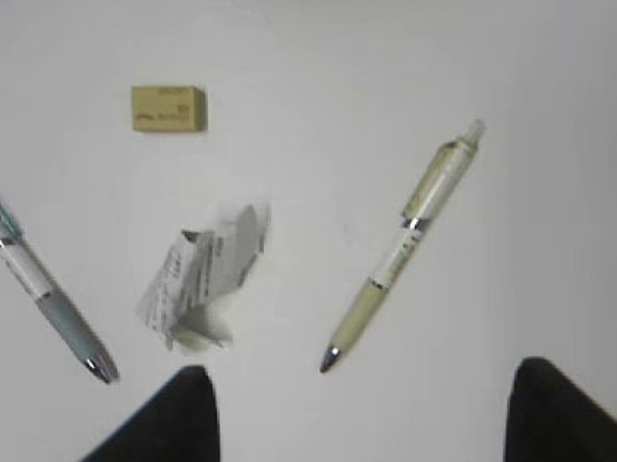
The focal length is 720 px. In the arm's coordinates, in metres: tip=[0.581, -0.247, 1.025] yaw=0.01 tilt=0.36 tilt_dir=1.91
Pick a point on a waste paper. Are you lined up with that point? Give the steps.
Waste paper: pixel (198, 288)
Where the gripper would land: (412, 276)
Error right in the picture ≈ -0.102 m
Error up in the picture ≈ -0.004 m
Picture right, in the arm's axes = (cos(yaw), sin(yaw)) = (cos(0.01), sin(0.01)) = (1.000, 0.010)
Picture up, in the arm's axes = (-sin(yaw), cos(yaw)) = (-0.010, 1.000)
Move = error right × picture right + error up × picture up = -0.102 × (1.000, 0.010) + (-0.004) × (-0.010, 1.000) = (-0.102, -0.005) m
Target = tip + move = (0.581, -0.247) + (-0.102, -0.005) = (0.479, -0.252) m
Distance to move = √((-0.102)² + (-0.005)²) = 0.102 m
Lined up (within 0.02 m)? 0.102 ≥ 0.02, so no
